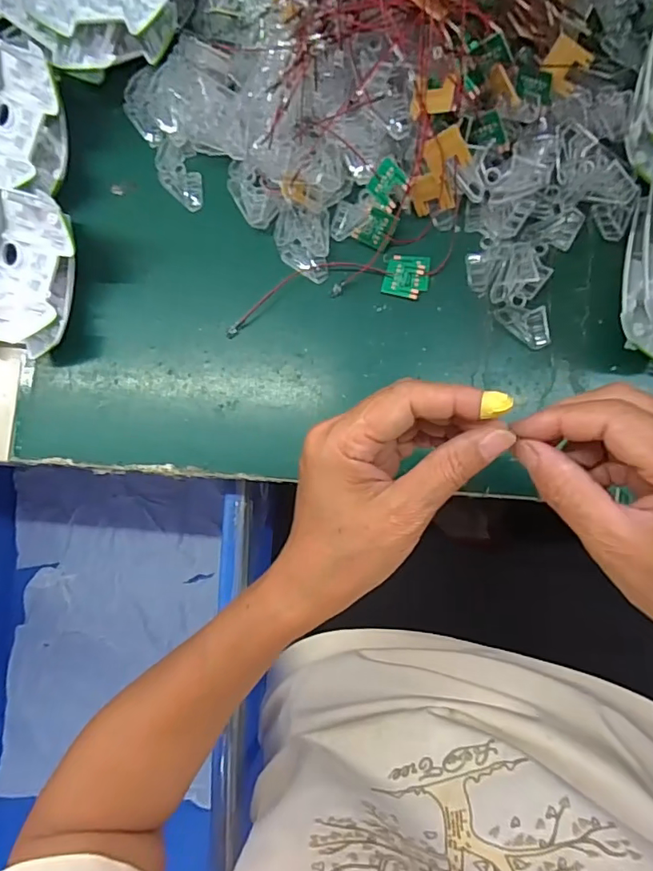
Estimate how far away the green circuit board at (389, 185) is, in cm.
34.8
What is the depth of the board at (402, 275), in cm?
36.0
